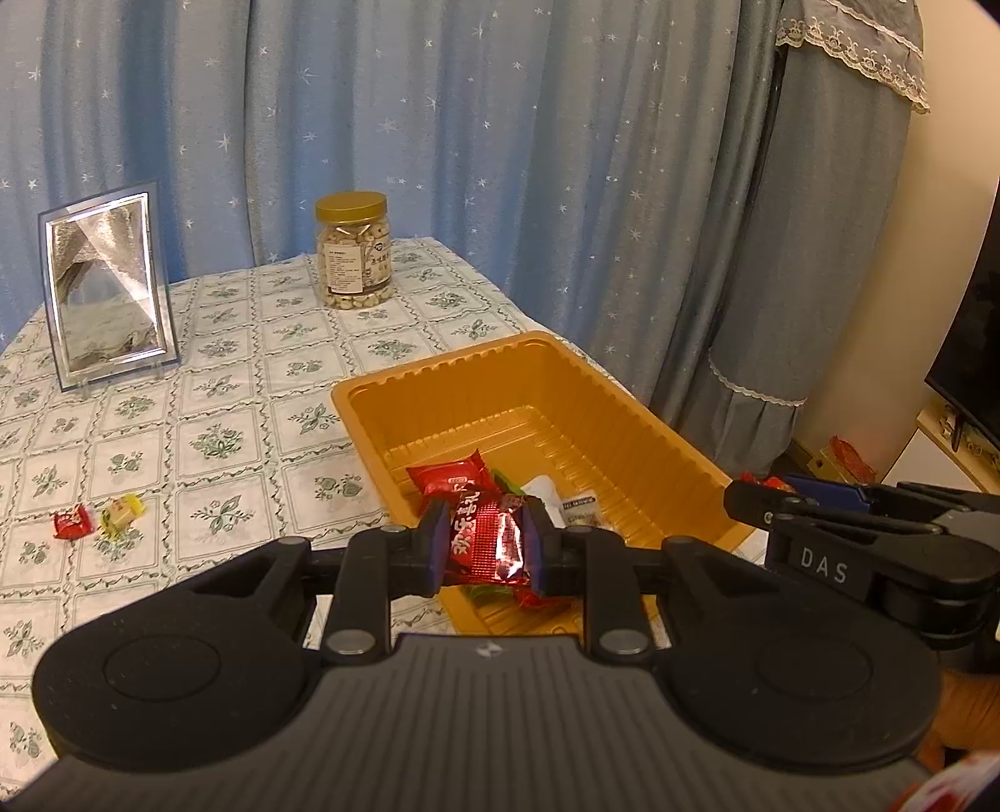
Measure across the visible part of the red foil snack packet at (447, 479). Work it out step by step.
Real size ≈ 5.5 cm
Edges: (417, 487), (487, 469)
Apparent size = √((487 - 417)² + (487 - 469)²) = 72 px
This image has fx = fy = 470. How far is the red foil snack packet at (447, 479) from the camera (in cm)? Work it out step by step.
Depth = focal length × real size / apparent size = 470 × 5.5 / 72 = 35.9 cm
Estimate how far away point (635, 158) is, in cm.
104.7
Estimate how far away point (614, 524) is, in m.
0.347
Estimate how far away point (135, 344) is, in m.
0.422
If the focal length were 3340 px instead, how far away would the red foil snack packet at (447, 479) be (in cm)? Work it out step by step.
Depth = focal length × real size / apparent size = 3340 × 5.5 / 72 = 255.1 cm
